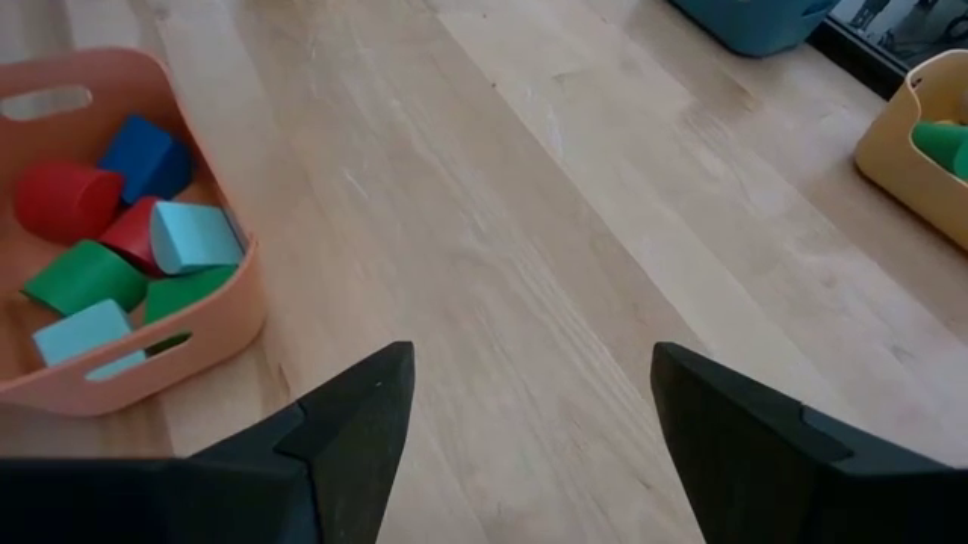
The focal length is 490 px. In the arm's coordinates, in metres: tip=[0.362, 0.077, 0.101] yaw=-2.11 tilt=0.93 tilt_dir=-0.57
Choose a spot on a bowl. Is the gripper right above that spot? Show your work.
Bowl: pixel (227, 327)
Spot straight below the gripper: (501, 465)
Offset right in the image ≈ -0.103 m
Offset up in the image ≈ 0.035 m
Image right, in the arm's axes = (cos(yaw), sin(yaw)) = (cos(-2.11), sin(-2.11)) = (-0.513, -0.858)
Image up, in the arm's axes = (-sin(yaw), cos(yaw)) = (0.858, -0.513)
Move = offset right × image right + offset up × image up = -0.103 × (-0.513, -0.858) + 0.035 × (0.858, -0.513) = (0.083, 0.070) m
Target = tip + move = (0.362, 0.077) + (0.083, 0.070) = (0.445, 0.147) m
Length of the move = √(0.083² + 0.070²) = 0.109 m
Lined up (within 0.02 m)? 0.109 ≥ 0.02, so no
